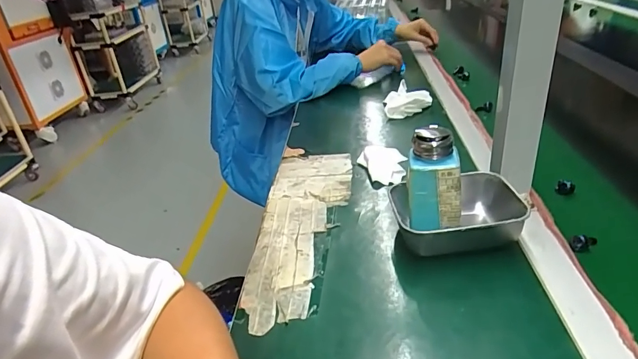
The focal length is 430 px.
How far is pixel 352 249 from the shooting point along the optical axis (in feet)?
1.603

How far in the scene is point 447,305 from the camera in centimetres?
40.6

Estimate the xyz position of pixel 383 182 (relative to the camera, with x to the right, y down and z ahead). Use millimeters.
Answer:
(92, 4, 607)

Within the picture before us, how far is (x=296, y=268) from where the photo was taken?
0.467 metres

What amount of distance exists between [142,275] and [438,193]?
285 millimetres

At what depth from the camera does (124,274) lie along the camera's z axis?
0.324 metres

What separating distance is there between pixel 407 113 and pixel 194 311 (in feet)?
1.944

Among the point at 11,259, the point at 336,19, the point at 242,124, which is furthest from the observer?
the point at 336,19

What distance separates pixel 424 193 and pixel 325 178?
0.221 metres

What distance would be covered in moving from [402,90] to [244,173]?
49.7 cm

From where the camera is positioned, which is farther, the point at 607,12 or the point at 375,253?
the point at 607,12

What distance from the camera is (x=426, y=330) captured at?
381mm

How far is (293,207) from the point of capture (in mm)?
582

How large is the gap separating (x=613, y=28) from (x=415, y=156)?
1.850m

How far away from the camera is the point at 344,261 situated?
47.2cm

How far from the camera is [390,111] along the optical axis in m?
0.825

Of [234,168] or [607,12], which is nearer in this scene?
[234,168]

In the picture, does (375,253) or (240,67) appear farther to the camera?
(240,67)

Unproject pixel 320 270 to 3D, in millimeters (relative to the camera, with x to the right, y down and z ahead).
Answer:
(1, 99, 461)

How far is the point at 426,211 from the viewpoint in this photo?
1.476 ft

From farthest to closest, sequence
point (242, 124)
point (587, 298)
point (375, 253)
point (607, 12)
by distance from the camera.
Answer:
1. point (607, 12)
2. point (242, 124)
3. point (375, 253)
4. point (587, 298)

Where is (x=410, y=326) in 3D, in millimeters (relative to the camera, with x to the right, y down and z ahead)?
(83, 135, 388)

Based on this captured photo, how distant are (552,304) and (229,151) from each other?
3.022 feet
